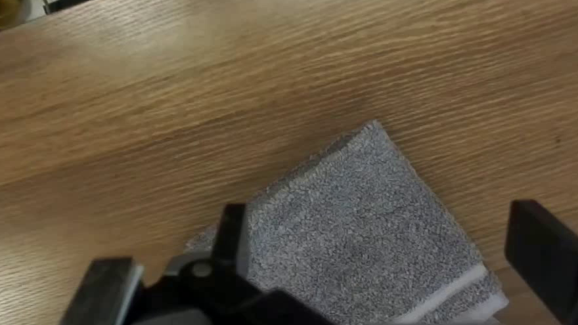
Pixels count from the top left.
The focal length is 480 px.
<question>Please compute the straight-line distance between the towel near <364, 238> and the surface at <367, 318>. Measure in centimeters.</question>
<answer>6.4</answer>
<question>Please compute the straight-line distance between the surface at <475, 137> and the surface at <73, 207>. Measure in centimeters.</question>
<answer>31.1</answer>
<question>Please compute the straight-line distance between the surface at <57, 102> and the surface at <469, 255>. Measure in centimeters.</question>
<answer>32.4</answer>
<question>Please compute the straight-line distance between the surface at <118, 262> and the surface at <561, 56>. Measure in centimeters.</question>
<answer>34.0</answer>
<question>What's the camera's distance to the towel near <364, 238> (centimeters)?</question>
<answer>35.2</answer>
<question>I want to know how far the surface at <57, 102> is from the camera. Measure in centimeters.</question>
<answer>36.4</answer>
